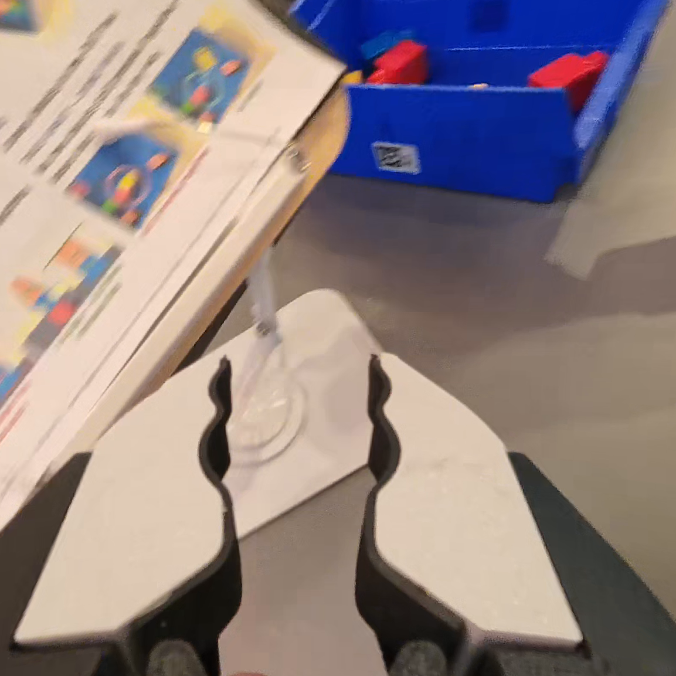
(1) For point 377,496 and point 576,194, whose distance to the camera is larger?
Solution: Point 576,194
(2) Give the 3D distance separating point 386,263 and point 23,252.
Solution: 0.287 m
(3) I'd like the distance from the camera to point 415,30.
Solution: 0.557 m
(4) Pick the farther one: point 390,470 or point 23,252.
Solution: Point 23,252
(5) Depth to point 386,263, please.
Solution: 0.428 m
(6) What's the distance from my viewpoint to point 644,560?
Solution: 0.260 m
